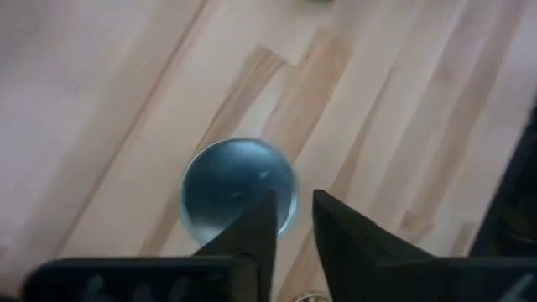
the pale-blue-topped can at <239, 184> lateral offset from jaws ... 3 cm to the left.
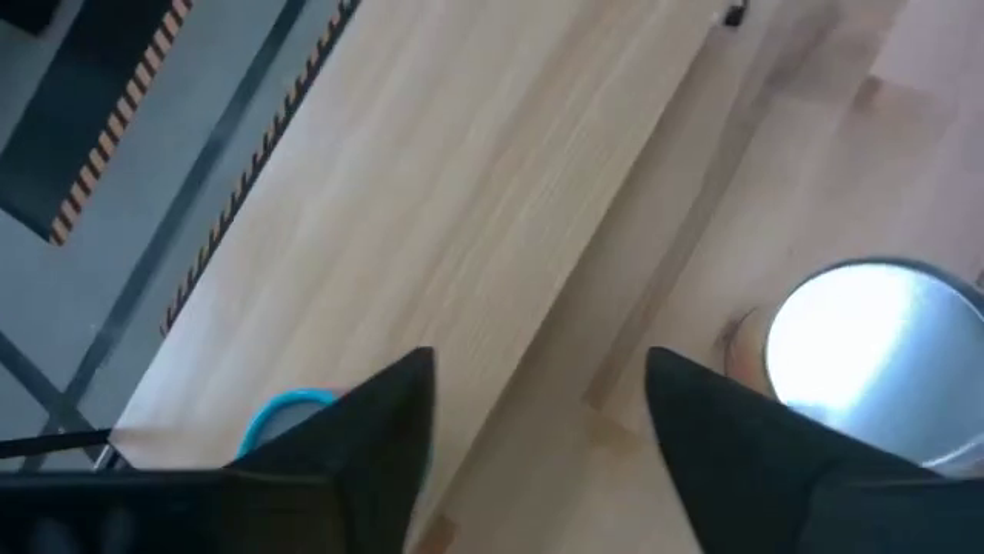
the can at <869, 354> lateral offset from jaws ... 10 cm to the right.
